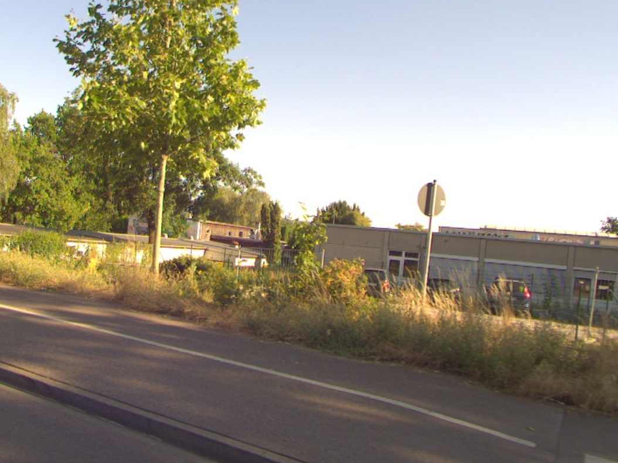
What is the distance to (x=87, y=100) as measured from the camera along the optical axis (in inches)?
372

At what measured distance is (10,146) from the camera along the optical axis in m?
59.6

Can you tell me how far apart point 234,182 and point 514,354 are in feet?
120

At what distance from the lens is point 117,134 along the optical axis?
34.1 ft

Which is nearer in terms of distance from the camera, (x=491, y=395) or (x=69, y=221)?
(x=491, y=395)

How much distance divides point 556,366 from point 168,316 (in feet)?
17.9

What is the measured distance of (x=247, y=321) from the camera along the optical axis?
341 inches

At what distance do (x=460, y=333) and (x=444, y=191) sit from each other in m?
3.85

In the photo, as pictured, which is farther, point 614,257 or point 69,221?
point 614,257

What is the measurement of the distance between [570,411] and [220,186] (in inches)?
1593

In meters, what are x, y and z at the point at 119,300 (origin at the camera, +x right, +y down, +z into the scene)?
(-3.35, 1.17, 9.81)

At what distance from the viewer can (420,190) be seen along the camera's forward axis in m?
10.9

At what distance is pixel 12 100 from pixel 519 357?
57.1 meters

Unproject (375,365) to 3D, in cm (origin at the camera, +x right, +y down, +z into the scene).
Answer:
(79, 160, 736)

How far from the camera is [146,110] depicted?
33.6ft

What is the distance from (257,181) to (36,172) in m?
31.2

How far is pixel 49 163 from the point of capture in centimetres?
6053

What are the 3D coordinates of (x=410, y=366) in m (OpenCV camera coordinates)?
(1.25, 1.64, 7.55)

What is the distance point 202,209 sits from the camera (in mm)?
44234

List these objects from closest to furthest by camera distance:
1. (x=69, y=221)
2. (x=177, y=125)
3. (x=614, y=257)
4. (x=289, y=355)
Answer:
(x=289, y=355), (x=177, y=125), (x=69, y=221), (x=614, y=257)

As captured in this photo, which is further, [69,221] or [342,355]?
[69,221]

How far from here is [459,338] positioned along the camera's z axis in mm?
7479

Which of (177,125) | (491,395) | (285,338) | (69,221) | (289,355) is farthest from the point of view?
(69,221)
